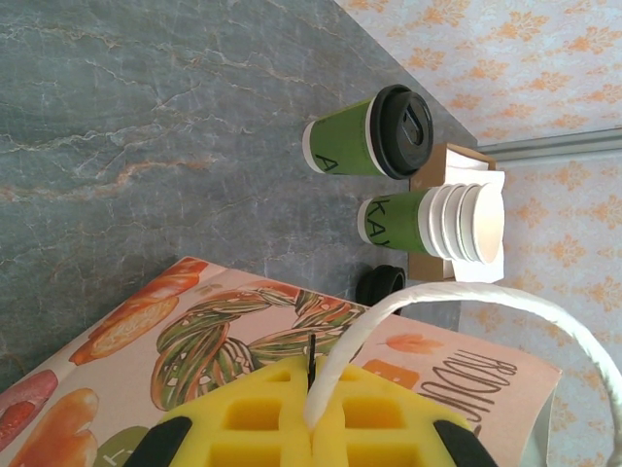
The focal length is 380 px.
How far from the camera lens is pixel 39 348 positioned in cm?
25.4

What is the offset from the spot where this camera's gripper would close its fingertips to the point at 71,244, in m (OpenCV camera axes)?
(-0.166, -0.027, 0.173)

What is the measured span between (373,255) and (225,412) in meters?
0.471

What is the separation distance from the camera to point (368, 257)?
518 mm

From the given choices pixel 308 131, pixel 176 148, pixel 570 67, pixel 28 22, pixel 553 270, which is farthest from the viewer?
pixel 553 270

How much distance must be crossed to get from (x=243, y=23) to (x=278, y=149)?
0.401 feet

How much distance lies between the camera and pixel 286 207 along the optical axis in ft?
1.343

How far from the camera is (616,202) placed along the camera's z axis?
0.655m

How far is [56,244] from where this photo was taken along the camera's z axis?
10.23 inches

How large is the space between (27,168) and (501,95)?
642 millimetres

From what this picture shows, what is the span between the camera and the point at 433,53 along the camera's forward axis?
1.743 ft

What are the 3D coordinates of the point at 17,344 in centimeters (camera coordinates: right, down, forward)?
(-18.8, 7.2, 24.6)

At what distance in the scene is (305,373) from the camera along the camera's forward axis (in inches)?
3.16

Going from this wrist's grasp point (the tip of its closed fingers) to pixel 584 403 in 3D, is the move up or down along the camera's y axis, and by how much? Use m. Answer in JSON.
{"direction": "down", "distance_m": 0.247}

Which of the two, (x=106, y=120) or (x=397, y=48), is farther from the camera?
(x=397, y=48)

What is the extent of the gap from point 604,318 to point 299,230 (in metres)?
0.570

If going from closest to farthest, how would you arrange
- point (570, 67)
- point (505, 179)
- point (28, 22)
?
point (28, 22) → point (570, 67) → point (505, 179)

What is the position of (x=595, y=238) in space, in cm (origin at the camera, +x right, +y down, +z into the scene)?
(50.8, 0.8, 66.6)

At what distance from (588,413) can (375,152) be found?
61.5 cm

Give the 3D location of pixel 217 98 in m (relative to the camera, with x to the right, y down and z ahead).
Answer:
(-0.081, -0.123, 0.346)

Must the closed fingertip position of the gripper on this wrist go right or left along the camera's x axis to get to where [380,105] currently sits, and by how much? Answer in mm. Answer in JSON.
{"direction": "right", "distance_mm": 65}

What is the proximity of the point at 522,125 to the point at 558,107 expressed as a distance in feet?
0.257

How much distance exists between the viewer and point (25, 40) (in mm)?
245

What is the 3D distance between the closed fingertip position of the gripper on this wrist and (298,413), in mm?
28

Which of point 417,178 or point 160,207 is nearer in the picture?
point 160,207

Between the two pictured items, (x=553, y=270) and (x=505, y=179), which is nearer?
(x=553, y=270)

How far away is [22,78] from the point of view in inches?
9.61
